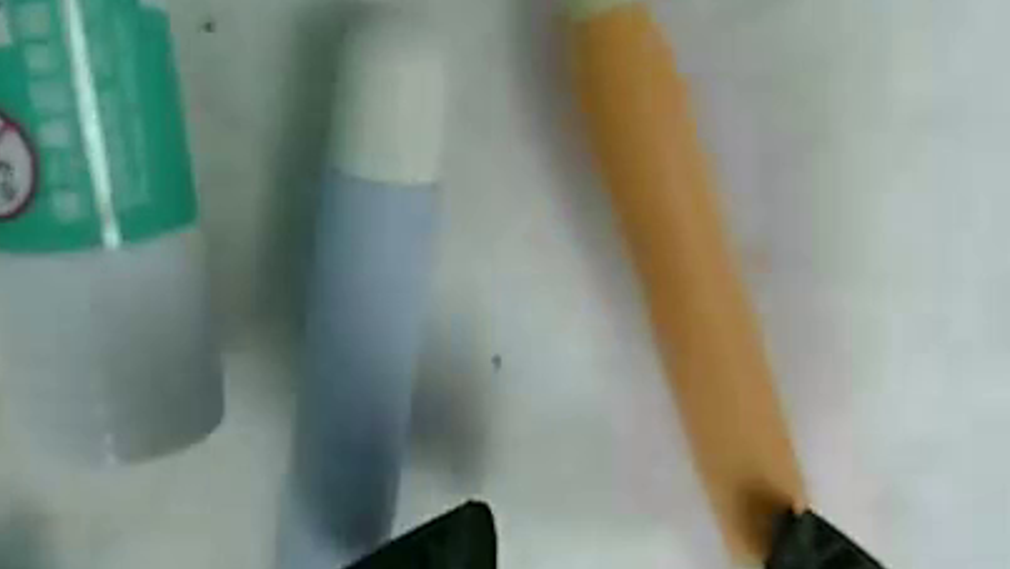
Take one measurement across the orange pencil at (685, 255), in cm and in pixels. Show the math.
True span ~ 1.2 cm
Opposite edges: (634, 272), (729, 242)
Span in pixels = sqrt((729 - 634)**2 + (272 - 242)**2) = 100 px
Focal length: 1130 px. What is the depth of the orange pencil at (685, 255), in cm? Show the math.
Depth = focal length * true span / span in pixels = 1130 * 1.2 / 100 = 13.6 cm
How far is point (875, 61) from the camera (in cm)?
13.5
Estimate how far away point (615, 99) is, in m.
0.131
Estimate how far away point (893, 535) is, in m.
0.163
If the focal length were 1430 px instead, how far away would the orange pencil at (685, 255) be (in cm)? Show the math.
Depth = focal length * true span / span in pixels = 1430 * 1.2 / 100 = 17.2 cm
